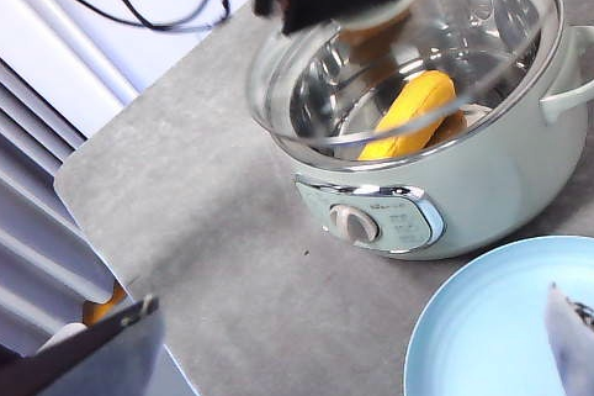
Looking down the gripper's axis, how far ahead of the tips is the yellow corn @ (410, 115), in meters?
0.337m

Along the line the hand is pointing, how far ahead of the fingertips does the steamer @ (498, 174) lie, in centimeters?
24.1cm

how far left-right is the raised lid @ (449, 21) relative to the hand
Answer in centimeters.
8.0cm right

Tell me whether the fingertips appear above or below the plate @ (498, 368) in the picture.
Above

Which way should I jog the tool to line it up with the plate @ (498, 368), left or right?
Right

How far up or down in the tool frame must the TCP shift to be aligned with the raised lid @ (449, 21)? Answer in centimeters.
4.5cm up

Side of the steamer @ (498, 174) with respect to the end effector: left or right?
Right

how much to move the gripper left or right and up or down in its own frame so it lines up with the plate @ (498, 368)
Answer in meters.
0.096m right and 0.172m down

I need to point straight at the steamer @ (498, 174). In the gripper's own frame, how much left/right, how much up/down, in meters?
0.094m right and 0.045m down

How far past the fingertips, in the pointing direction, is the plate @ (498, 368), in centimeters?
20.1cm

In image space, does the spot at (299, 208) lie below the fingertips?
No

